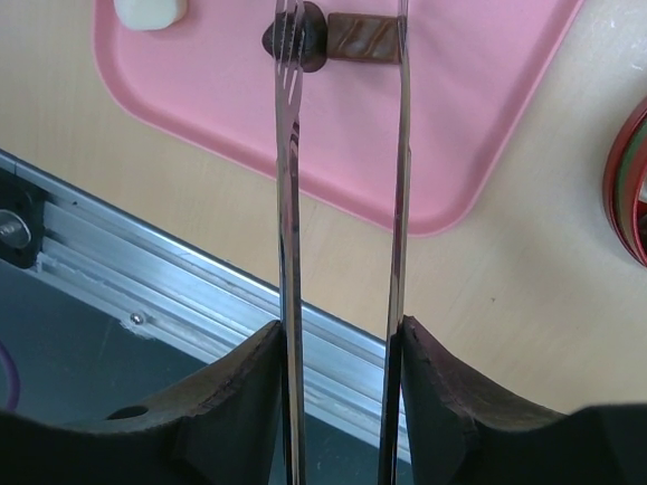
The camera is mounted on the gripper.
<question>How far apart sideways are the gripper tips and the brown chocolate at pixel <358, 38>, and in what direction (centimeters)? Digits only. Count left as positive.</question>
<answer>-0.6</answer>
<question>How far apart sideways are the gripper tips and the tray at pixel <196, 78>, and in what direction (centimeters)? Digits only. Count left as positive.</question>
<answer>8.3</answer>
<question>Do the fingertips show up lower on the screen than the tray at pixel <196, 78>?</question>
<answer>yes</answer>
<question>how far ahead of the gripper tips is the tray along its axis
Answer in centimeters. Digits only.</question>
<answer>15.3</answer>
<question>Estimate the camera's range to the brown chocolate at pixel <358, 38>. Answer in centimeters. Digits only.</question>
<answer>19.9</answer>
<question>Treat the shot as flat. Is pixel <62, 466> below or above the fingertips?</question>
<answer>below</answer>
